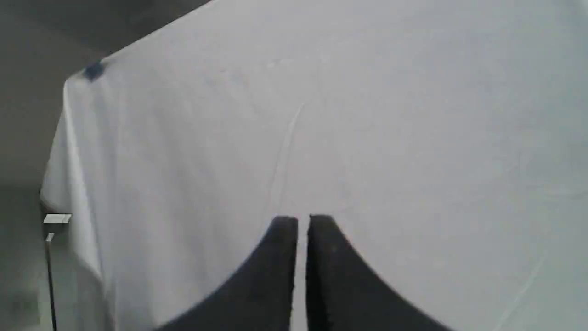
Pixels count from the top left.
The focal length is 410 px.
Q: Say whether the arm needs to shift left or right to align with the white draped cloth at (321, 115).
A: right
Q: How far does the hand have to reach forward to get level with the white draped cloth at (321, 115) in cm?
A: 38.2
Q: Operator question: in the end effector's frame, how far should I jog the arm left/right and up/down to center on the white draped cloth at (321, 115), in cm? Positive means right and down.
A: 2.8, 7.0
